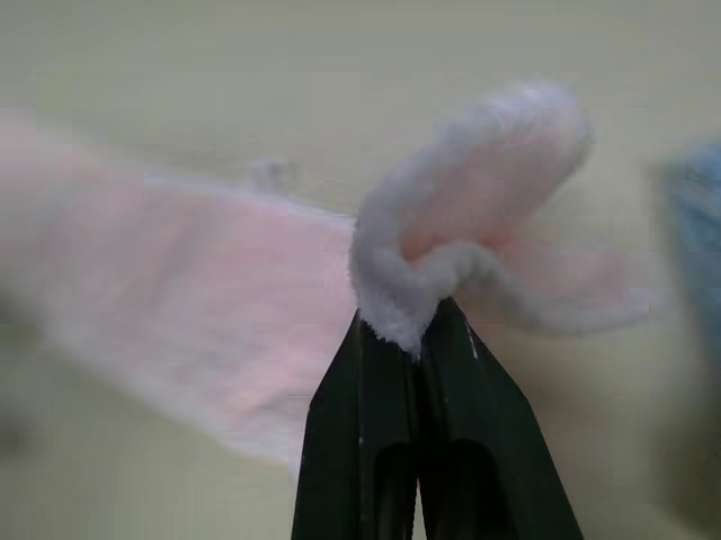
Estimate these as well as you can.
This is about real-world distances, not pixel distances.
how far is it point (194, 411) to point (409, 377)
151 millimetres
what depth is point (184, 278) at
227 millimetres
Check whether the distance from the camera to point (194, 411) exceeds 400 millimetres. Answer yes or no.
no
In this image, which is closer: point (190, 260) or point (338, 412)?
point (338, 412)
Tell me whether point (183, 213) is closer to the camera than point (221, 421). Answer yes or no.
no
